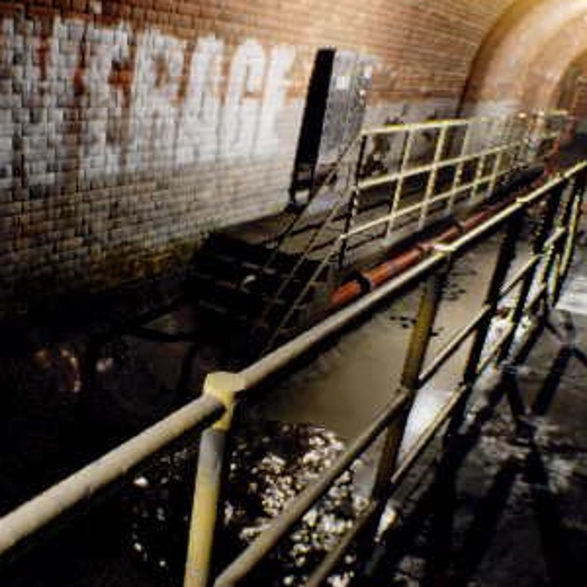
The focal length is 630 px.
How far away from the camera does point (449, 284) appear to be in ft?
30.8

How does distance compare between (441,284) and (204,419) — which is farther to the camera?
(441,284)

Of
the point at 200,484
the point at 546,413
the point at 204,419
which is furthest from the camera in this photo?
the point at 546,413

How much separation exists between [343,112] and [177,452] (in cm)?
519

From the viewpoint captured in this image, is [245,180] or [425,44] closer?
[245,180]

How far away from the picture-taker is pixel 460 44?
39.9 feet

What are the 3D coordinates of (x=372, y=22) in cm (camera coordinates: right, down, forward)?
(92, -345, 855)

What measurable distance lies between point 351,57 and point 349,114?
2.30 ft

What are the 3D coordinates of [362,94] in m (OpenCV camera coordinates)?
(0.80, -2.51, 8.46)

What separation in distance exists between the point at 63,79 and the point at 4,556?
14.4ft

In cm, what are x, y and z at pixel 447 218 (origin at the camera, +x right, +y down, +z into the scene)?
(220, -109, 1005)

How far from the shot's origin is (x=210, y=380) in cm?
102

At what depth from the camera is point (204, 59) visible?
5.79 metres

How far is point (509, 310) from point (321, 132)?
322cm

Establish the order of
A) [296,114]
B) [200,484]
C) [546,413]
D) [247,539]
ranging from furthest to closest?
[296,114] → [546,413] → [247,539] → [200,484]

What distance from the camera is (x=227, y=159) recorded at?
6669 mm

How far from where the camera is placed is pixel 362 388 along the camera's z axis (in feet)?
19.9

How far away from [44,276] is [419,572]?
3567 mm

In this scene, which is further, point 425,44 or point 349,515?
point 425,44

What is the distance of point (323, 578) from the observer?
1975 millimetres

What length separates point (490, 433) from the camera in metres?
3.61

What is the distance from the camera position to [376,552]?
2528mm

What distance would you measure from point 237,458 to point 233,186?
3.40m
